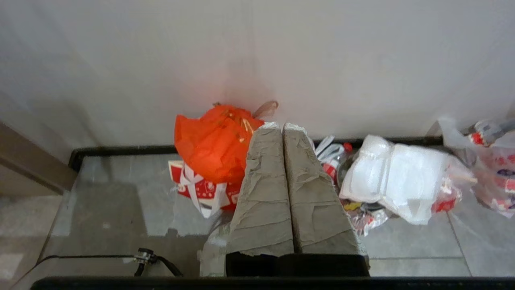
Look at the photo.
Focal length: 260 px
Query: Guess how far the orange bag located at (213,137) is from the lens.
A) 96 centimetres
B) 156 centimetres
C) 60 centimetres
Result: C)
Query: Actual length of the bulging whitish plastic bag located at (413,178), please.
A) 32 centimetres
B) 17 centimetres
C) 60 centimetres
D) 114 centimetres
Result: A)
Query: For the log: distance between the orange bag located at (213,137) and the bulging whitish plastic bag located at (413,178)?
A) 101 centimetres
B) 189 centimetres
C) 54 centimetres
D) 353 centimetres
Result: C)
